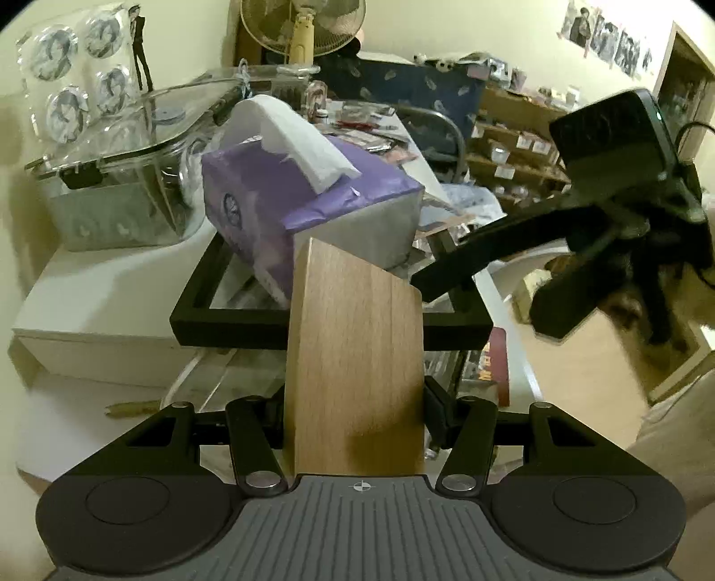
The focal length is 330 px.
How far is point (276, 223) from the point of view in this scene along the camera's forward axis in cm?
14.3

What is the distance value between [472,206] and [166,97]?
1122 mm

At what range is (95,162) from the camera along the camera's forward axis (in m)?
0.17

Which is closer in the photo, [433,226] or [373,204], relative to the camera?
[373,204]

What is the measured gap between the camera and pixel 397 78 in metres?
1.02

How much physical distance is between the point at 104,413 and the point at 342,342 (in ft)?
0.83

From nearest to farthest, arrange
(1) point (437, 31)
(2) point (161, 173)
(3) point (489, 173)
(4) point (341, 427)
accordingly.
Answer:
(4) point (341, 427), (2) point (161, 173), (1) point (437, 31), (3) point (489, 173)

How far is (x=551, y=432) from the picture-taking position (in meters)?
0.08

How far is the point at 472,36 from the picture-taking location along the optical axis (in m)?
1.02

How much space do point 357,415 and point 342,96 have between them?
1.28 m

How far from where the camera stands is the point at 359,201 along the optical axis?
157mm

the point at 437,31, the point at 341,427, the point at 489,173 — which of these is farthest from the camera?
the point at 489,173

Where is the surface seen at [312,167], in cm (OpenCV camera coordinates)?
(-2.4, -6.8, 14.9)

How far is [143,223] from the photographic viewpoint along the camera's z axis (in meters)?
0.23

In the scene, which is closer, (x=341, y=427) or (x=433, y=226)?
(x=341, y=427)

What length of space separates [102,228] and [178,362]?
0.15m

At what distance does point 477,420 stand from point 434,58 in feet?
4.52

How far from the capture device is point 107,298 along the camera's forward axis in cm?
20.6

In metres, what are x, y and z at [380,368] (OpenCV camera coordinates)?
(0.007, 0.021, 0.119)

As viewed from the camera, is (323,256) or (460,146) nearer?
(323,256)

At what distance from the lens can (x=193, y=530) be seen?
0.04m

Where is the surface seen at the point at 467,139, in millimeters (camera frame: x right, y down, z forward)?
(449, -719, 1225)

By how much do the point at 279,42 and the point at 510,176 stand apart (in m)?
1.21
